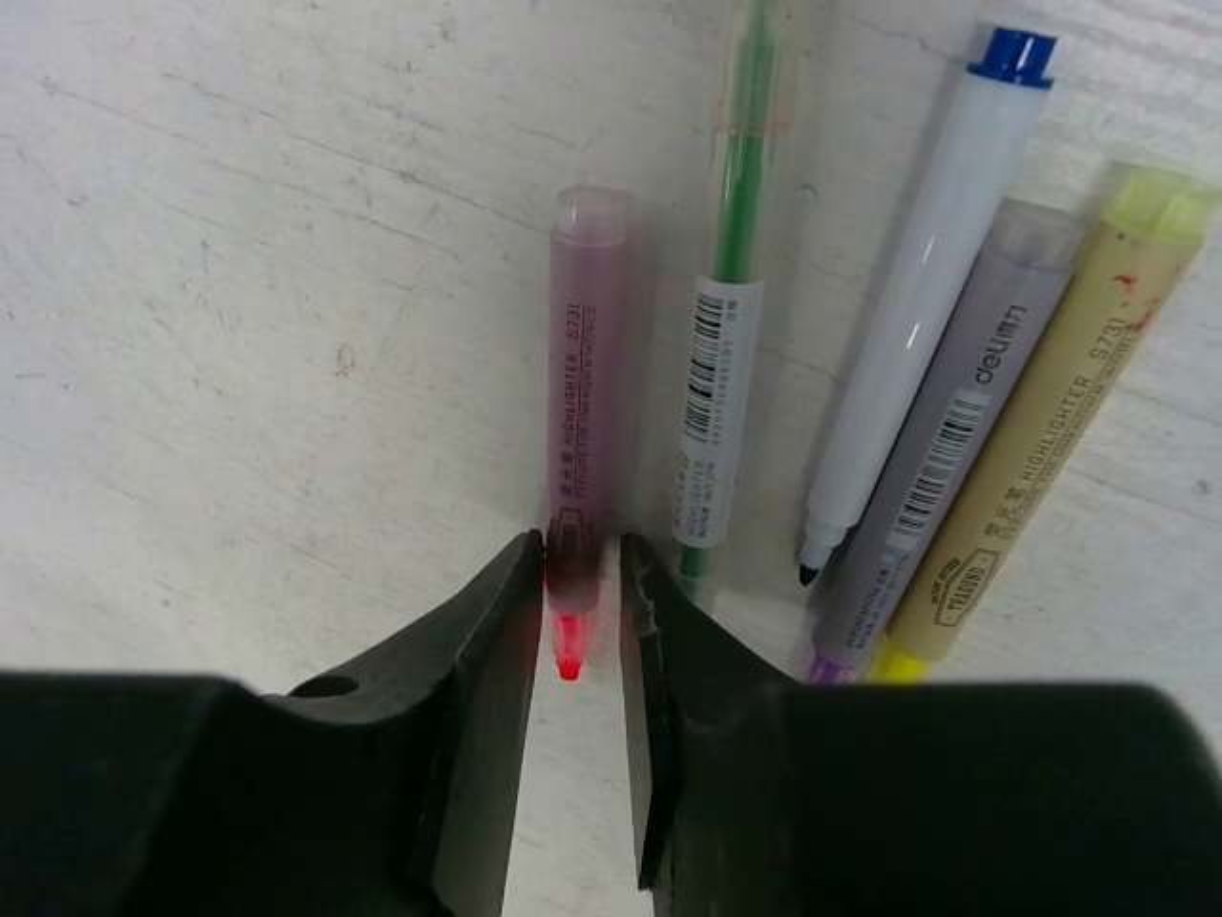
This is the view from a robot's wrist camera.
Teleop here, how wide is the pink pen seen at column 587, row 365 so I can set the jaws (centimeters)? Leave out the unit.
1
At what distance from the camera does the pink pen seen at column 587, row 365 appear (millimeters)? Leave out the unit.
122
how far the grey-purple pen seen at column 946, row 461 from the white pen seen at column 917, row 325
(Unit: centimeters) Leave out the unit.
2
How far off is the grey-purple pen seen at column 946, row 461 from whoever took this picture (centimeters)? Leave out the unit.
11
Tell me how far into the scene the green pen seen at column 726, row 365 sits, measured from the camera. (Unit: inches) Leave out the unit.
4
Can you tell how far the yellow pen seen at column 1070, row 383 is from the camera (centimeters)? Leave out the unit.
10
